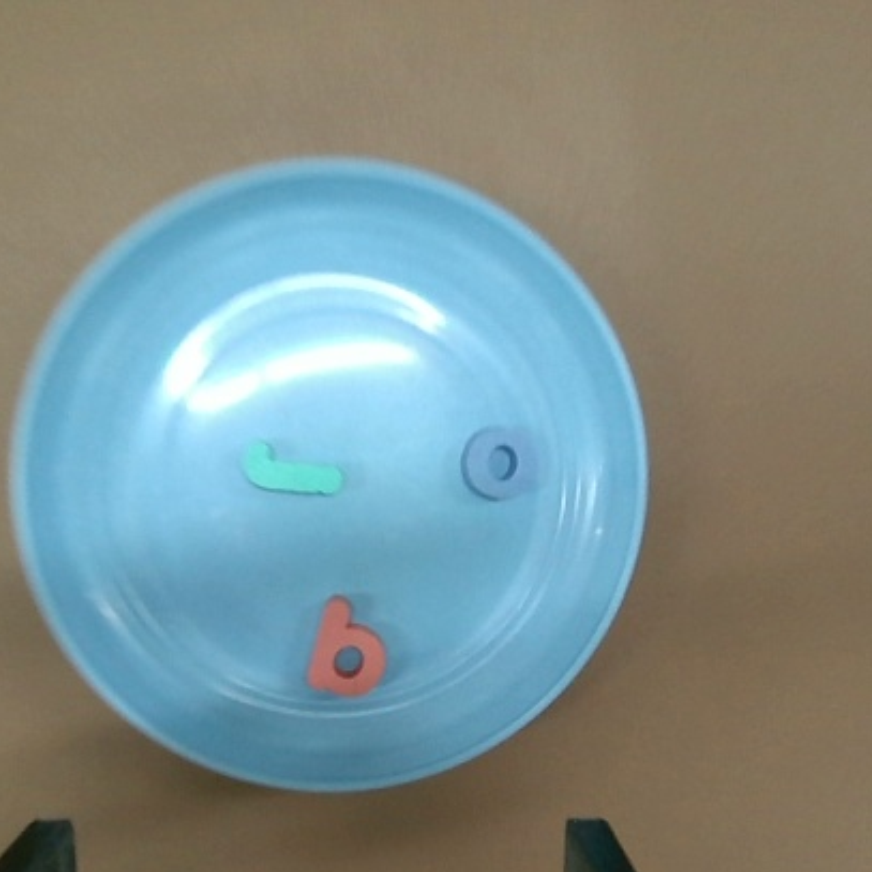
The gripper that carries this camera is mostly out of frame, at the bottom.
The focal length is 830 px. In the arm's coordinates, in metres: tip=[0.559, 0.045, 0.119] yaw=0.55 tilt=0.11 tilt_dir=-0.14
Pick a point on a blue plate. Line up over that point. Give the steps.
Blue plate: pixel (328, 450)
Spot straight below the gripper: (315, 655)
Error right in the picture ≈ 0.007 m
Error up in the picture ≈ 0.069 m
Picture right, in the arm's axes = (cos(yaw), sin(yaw)) = (cos(0.55), sin(0.55)) = (0.853, 0.523)
Picture up, in the arm's axes = (-sin(yaw), cos(yaw)) = (-0.523, 0.853)
Move = error right × picture right + error up × picture up = 0.007 × (0.853, 0.523) + 0.069 × (-0.523, 0.853) = (-0.030, 0.063) m
New position = tip + move = (0.559, 0.045) + (-0.030, 0.063) = (0.529, 0.108) m
Length of the move = √((-0.030)² + 0.063²) = 0.070 m
Lined up before the move (within 0.02 m)? 0.070 ≥ 0.02, so no
